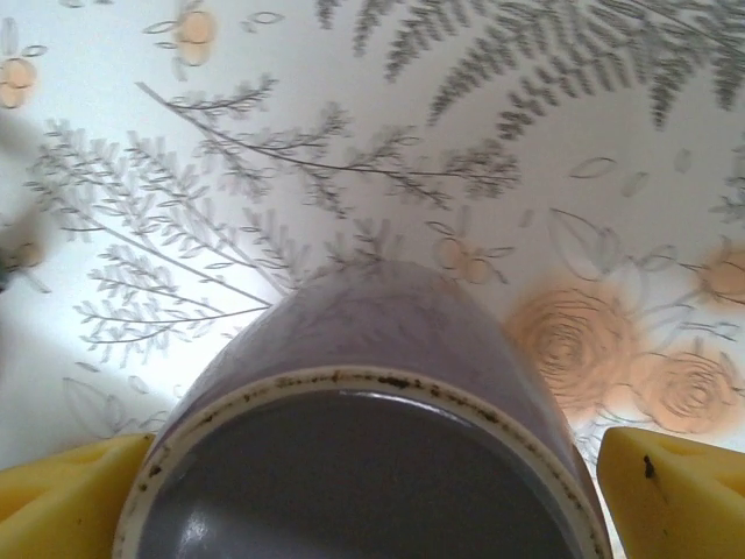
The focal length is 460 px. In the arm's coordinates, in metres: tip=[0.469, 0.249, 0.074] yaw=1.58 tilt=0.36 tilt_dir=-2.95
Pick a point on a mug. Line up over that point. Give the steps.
Mug: at (370, 422)
Going straight down, the gripper lands at: (381, 452)
Offset right in the image ≈ 0.001 m
Offset up in the image ≈ 0.018 m
Image right, in the arm's axes = (cos(yaw), sin(yaw)) = (cos(1.58), sin(1.58)) = (-0.009, 1.000)
Image up, in the arm's axes = (-sin(yaw), cos(yaw)) = (-1.000, -0.009)
Move = offset right * image right + offset up * image up = 0.001 * (-0.009, 1.000) + 0.018 * (-1.000, -0.009) = (-0.018, 0.001) m
Goal = tip + move = (0.469, 0.249) + (-0.018, 0.001) = (0.451, 0.250) m
Distance to move = sqrt((-0.018)^2 + 0.001^2) = 0.018 m
Lined up to begin with (within 0.02 m)? 0.018 < 0.02, so yes
